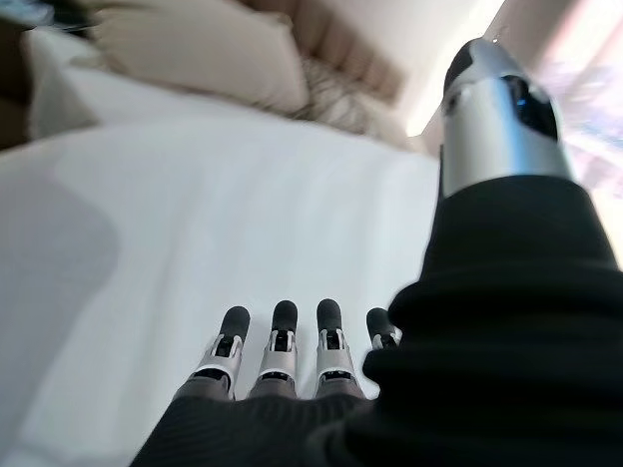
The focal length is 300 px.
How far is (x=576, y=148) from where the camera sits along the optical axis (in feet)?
7.065

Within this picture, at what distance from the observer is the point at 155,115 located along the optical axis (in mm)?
510

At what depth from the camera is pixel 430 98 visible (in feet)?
7.125

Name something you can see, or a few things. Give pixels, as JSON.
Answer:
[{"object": "beige pillow", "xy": [189, 51]}, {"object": "flat sheet", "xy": [171, 221]}, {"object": "headboard", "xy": [348, 47]}]

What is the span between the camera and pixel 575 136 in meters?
2.136
